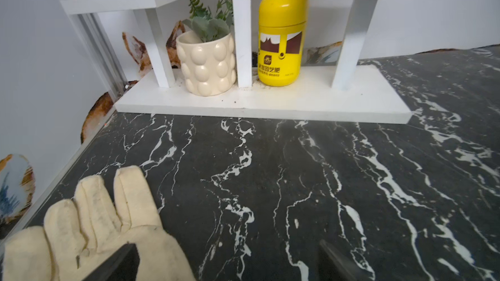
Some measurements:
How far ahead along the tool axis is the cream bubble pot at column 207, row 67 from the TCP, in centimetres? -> 25.2 centimetres
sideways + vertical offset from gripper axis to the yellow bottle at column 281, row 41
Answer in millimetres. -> right: 79 millimetres, up: 93 millimetres
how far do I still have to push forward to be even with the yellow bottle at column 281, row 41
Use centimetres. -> 25.1 centimetres
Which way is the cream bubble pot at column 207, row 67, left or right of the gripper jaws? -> left
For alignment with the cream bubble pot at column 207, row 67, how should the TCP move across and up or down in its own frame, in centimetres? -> left: 3.2 centimetres, up: 5.9 centimetres
